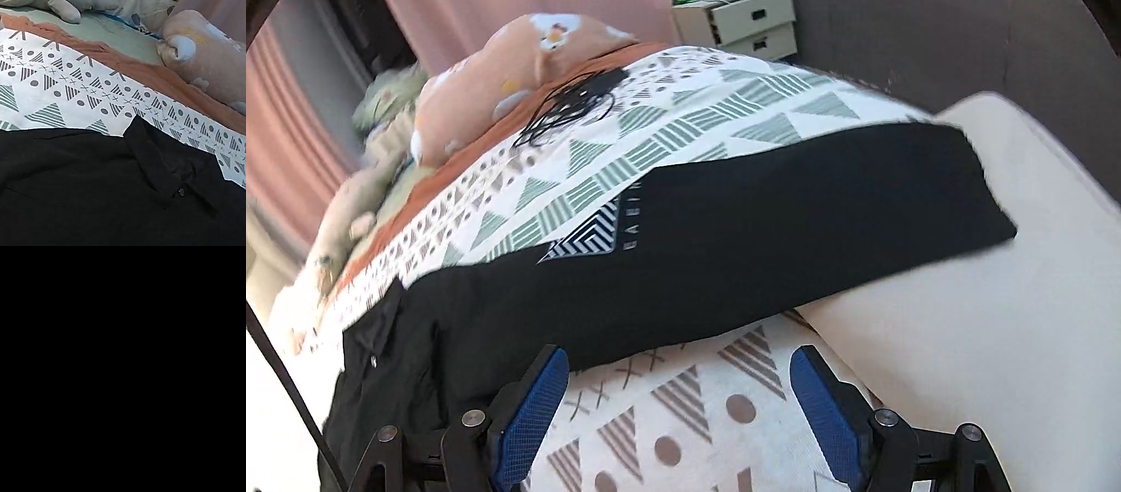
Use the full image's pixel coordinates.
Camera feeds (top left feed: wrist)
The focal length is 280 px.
<question>Who is nearer to the camera, the large black button-up shirt @ (90,230) or the peach plush pillow @ (229,66)?
a: the peach plush pillow
b: the large black button-up shirt</question>
<answer>b: the large black button-up shirt</answer>
<question>What's the camera's distance to the spot at pixel (29,163)?
a: 16 centimeters
b: 29 centimeters</question>
<answer>b: 29 centimeters</answer>
<question>need distance the large black button-up shirt @ (90,230) to the peach plush pillow @ (229,66)
a: 79 centimeters
b: 37 centimeters</question>
<answer>a: 79 centimeters</answer>
<question>What is the distance between the spot at pixel (221,19) and the spot at pixel (214,19), measured point to point?
a: 8 centimeters
b: 4 centimeters</question>
<answer>b: 4 centimeters</answer>
<question>Farther one, the spot at pixel (9,32) or the spot at pixel (44,182)?
a: the spot at pixel (44,182)
b: the spot at pixel (9,32)</question>
<answer>b: the spot at pixel (9,32)</answer>
<question>Where along the depth axis is the spot at pixel (221,19), counting from the camera?
a: 129 centimeters
b: 44 centimeters
c: 26 centimeters
d: 75 centimeters</question>
<answer>a: 129 centimeters</answer>
<question>For the spot at pixel (214,19) and the spot at pixel (92,208), how much farther from the camera is the first?
a: 100 centimeters
b: 423 centimeters
c: 868 centimeters
d: 206 centimeters</question>
<answer>a: 100 centimeters</answer>
<question>What's the camera depth reading for the spot at pixel (43,113)?
a: 25 centimeters
b: 41 centimeters
c: 9 centimeters
d: 15 centimeters</question>
<answer>b: 41 centimeters</answer>
